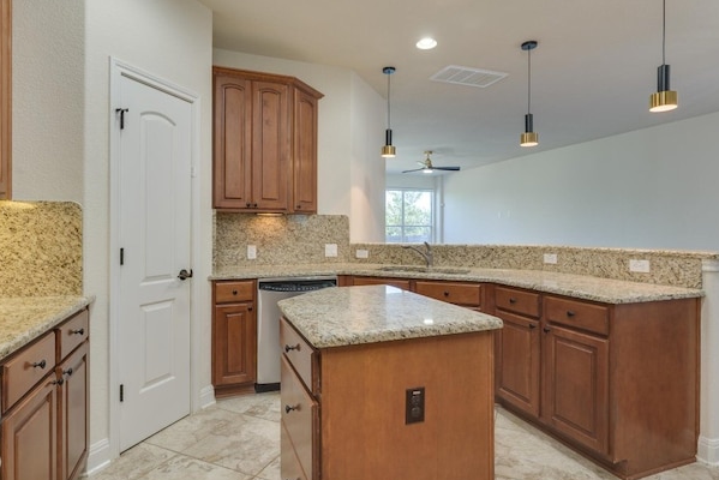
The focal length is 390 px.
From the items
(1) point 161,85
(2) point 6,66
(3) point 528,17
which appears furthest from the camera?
(3) point 528,17

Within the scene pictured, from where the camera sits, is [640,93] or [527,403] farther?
[640,93]

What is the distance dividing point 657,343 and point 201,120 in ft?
10.2

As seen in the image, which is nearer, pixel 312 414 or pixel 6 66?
pixel 312 414

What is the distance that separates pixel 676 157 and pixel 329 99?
5067mm

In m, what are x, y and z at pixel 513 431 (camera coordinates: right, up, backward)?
(0.98, -1.22, -2.53)

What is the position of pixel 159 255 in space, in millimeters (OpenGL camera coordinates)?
(-1251, -92, -2388)

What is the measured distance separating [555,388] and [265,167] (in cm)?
261

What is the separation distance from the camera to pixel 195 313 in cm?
267

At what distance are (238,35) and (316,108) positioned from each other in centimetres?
88

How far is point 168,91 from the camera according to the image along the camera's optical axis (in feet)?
8.01

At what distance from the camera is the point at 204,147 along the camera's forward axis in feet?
9.07

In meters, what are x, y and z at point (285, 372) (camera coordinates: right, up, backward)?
(-0.30, -0.54, -1.58)

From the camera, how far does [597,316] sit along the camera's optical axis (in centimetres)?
210

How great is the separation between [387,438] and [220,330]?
202cm

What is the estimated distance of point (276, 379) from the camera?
3.06 meters

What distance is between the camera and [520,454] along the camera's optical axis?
89.1 inches

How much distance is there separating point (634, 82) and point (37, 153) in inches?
206

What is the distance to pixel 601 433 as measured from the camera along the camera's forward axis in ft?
6.78

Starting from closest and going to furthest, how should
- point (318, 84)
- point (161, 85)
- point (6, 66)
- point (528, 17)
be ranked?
point (6, 66), point (161, 85), point (528, 17), point (318, 84)

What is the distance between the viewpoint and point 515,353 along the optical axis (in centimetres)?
262

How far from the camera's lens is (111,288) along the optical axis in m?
2.08

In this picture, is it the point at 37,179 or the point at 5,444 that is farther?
the point at 37,179
